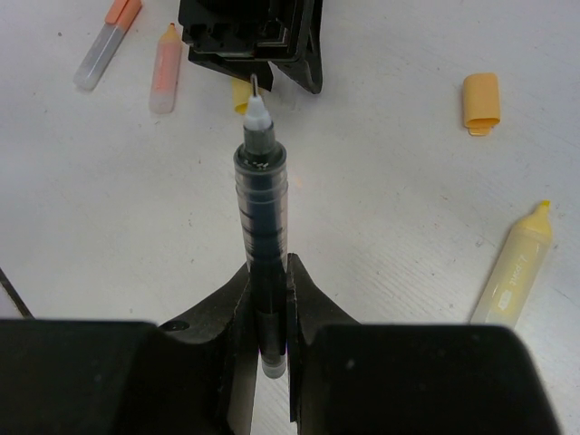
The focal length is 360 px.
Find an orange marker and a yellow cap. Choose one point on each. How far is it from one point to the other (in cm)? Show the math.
Orange marker: pixel (161, 100), depth ≈ 33.5 cm
Yellow cap: pixel (480, 86), depth ≈ 26.2 cm
Offset across the image ≈ 26.4 cm
Depth offset = 33.5 - 26.2 = 7.3 cm
Straight-line distance = sqrt(offset across the image^2 + depth offset^2) = sqrt(26.4^2 + 7.3^2) = 27.4 cm
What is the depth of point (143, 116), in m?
0.347
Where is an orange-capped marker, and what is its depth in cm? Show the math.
Position in the image: (121, 14)
Edges: (97, 36), (116, 47)
Apparent size = sqrt((116 - 97)^2 + (47 - 36)^2) = 22 px
Actual size ≈ 2.3 cm
Distance from the camera = focal length * actual size / apparent size = 360 * 2.3 / 22 = 37.6 cm
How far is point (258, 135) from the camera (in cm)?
6.9
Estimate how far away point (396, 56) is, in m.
0.304
